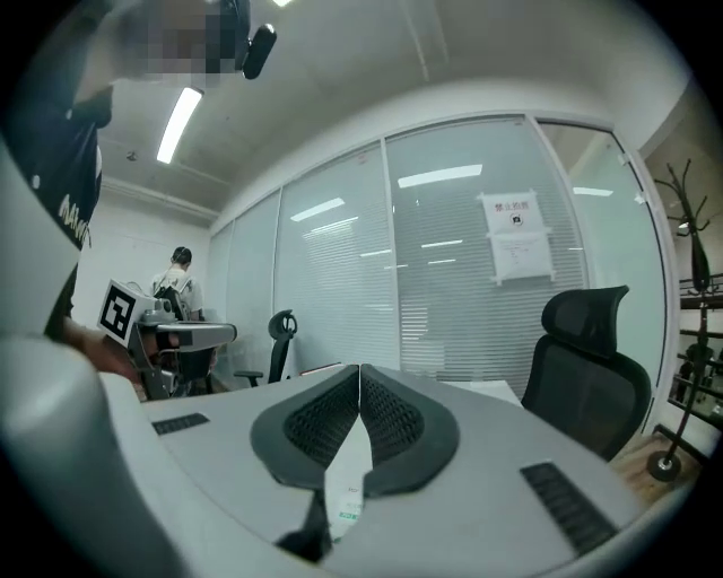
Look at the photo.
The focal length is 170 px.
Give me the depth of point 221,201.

About 249.6 centimetres.

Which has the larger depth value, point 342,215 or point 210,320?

I'd go with point 210,320.

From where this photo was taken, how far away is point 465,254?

Roughly 79.3 centimetres from the viewpoint.

